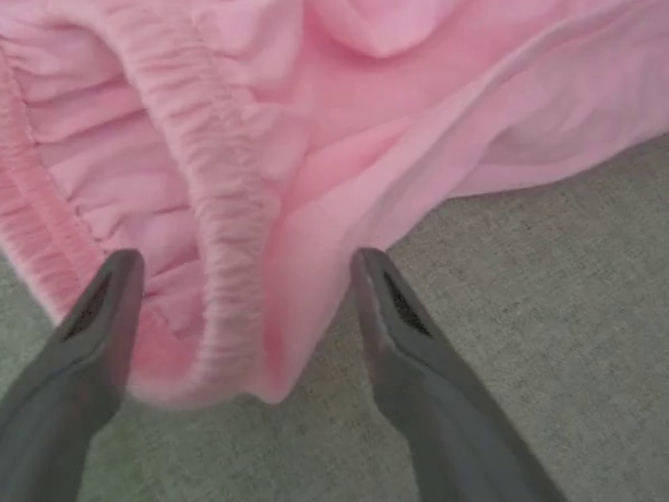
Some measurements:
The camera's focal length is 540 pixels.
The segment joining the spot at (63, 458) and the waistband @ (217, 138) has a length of 63 mm.
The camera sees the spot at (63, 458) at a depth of 68 mm.
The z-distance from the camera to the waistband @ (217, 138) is 106 mm.
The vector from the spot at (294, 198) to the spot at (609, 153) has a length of 100 mm.
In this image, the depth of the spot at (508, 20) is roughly 159 mm.
